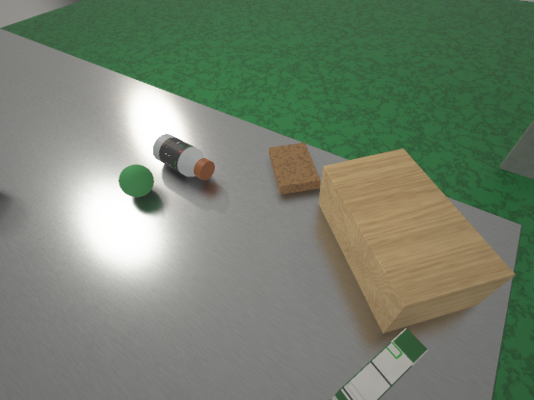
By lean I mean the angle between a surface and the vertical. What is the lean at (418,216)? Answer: 90 deg.
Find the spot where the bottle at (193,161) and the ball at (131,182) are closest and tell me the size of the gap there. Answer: 2.7 centimetres.
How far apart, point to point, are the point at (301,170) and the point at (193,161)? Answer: 15.5 centimetres.
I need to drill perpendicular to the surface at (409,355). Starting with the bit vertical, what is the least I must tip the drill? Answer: 0 deg.
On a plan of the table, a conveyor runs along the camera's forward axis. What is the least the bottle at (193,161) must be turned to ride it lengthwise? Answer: 51 deg.
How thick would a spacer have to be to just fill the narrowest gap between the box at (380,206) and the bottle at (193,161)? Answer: 15.8 centimetres.
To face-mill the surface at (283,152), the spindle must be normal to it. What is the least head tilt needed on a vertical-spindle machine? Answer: 0 deg.
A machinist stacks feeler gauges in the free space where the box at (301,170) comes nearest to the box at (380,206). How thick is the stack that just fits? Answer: 2.5 centimetres.
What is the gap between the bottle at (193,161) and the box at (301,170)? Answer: 8.6 centimetres.
